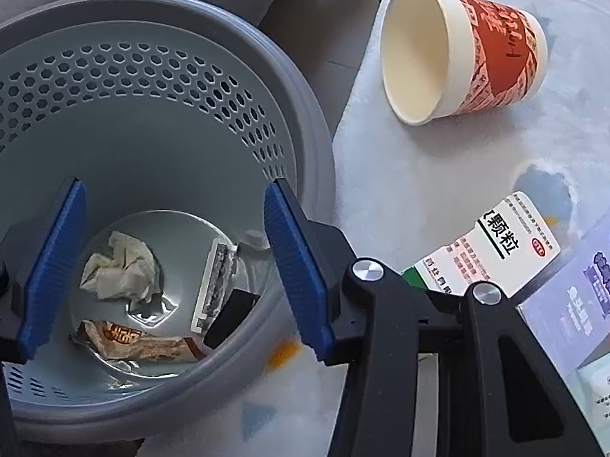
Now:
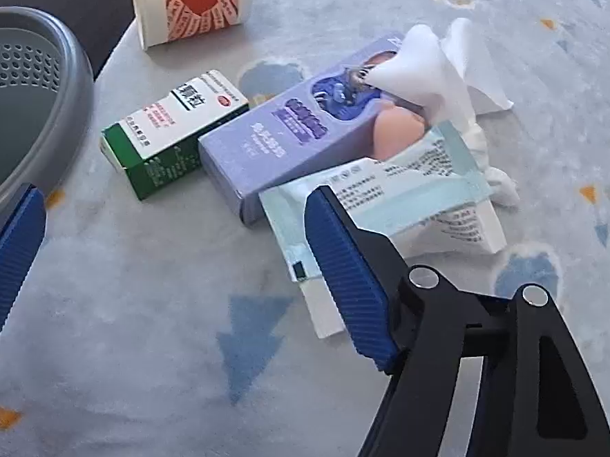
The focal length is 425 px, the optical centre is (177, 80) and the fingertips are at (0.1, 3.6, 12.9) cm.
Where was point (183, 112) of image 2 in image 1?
[497, 261]
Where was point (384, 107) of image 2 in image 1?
out of view
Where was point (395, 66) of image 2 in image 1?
out of view
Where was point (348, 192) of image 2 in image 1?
out of view
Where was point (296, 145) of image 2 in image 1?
[600, 318]
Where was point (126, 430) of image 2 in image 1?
out of view
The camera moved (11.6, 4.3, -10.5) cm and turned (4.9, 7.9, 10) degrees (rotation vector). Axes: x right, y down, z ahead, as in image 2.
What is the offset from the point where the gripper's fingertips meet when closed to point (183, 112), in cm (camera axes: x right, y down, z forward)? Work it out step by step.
Match in image 1: (497, 261)
Lens distortion: too large to triangulate
Estimated depth ≈ 23.5 cm
Right of the camera = (x - centre x) × depth / focal length = (183 - 177) × 23.5 / 425 = 0.3 cm
Down from the camera = (y - centre y) × depth / focal length = (112 - 80) × 23.5 / 425 = 1.8 cm
From the fingertips = (right, down, depth) - fingertips = (0.3, 1.8, 23.5) - (0.1, 3.6, 12.9) = (0.2, -1.8, 10.6) cm
Between the fingers? no
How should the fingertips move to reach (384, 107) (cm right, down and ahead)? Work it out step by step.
Match in image 1: out of view, so can't triangulate
Estimated depth ≈ 20.2 cm
Right of the camera ≈ 10.8 cm
Down from the camera ≈ 1.4 cm
From the fingertips = (right, down, depth) - fingertips = (10.8, 1.4, 20.2) - (0.1, 3.6, 12.9) = (10.7, -2.2, 7.3) cm
Between the fingers? no
